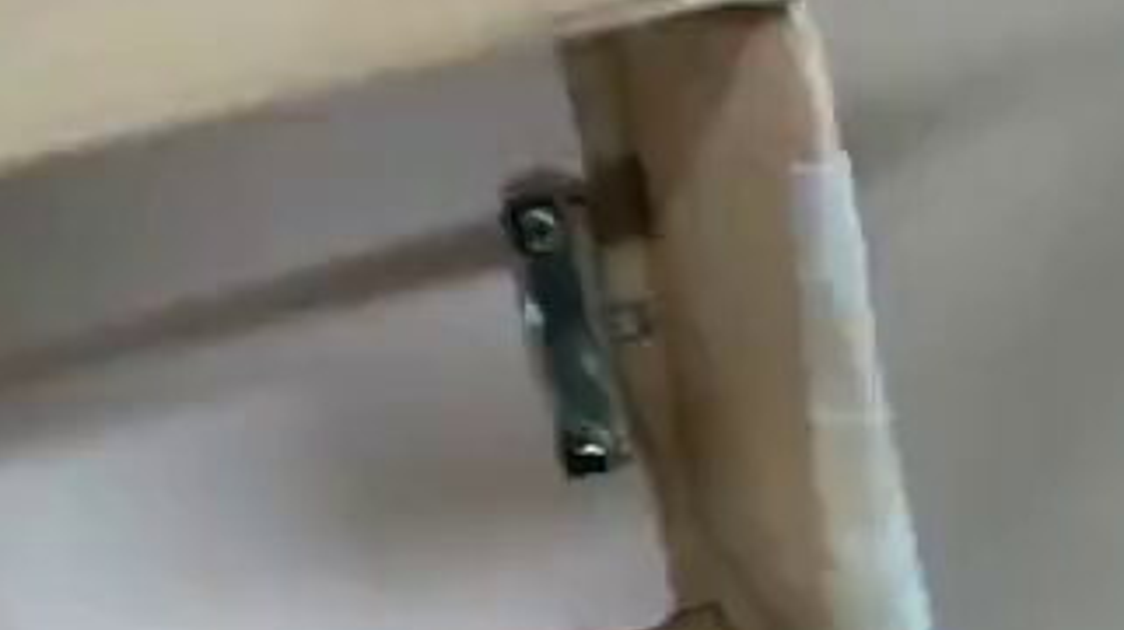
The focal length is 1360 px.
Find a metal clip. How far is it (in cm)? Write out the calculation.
Location: (569, 288)
Endpoints: (548, 171), (614, 468)
Apparent span = √((614 - 548)² + (468 - 171)²) = 304 px
Actual span ≈ 8.7 cm
Depth = focal length · actual span / apparent span = 1360 · 8.7 / 304 = 38.9 cm
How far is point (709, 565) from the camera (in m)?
0.378
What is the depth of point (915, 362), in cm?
47.2
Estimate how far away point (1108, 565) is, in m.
0.494
